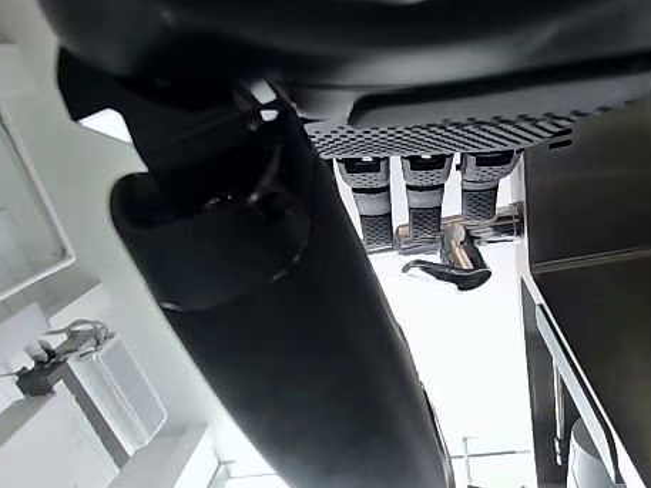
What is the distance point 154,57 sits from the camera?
2.12 inches

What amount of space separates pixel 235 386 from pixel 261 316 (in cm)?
1.4

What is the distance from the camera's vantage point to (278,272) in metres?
0.06

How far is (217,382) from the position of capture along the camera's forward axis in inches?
2.67

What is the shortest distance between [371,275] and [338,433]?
2.8cm

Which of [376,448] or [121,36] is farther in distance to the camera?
[376,448]

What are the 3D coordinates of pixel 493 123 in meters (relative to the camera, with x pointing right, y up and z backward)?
(0.028, 0.020, -0.071)

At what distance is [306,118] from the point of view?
0.229 feet

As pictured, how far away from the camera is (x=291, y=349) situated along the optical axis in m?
0.06

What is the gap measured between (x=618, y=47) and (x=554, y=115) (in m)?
0.01

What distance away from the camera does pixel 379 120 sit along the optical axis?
0.218 ft

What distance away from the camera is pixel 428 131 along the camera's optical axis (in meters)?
0.08

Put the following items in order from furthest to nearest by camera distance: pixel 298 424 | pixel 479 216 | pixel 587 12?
pixel 479 216 > pixel 298 424 > pixel 587 12

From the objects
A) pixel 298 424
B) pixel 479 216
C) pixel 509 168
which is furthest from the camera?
pixel 479 216

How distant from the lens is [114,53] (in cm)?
5.4

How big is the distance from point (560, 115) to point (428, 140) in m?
0.03

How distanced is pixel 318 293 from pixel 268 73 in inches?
1.14

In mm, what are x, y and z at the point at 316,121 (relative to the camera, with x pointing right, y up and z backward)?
(-1, 20, -74)

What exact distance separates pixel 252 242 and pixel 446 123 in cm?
3.8

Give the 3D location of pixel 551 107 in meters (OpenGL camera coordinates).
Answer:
(0.032, 0.019, -0.059)

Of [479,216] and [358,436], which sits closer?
[358,436]

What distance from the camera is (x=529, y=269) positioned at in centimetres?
43.1

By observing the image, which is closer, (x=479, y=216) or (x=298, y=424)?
(x=298, y=424)
